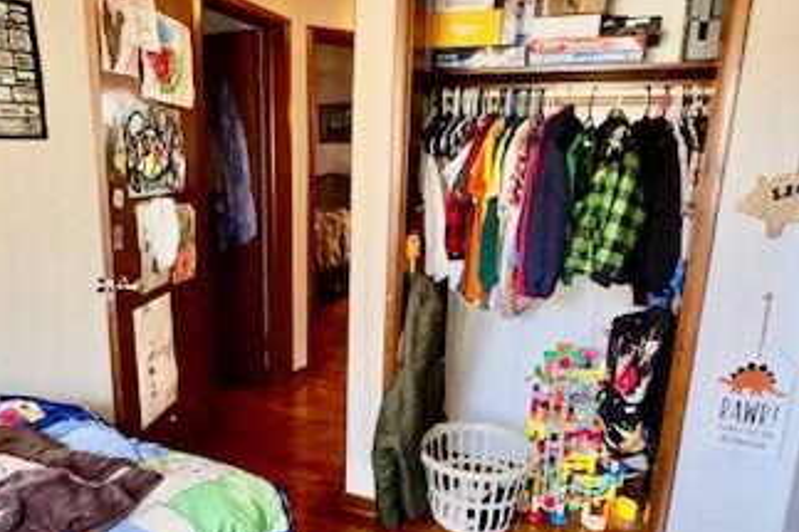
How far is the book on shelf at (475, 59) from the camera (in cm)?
222.5
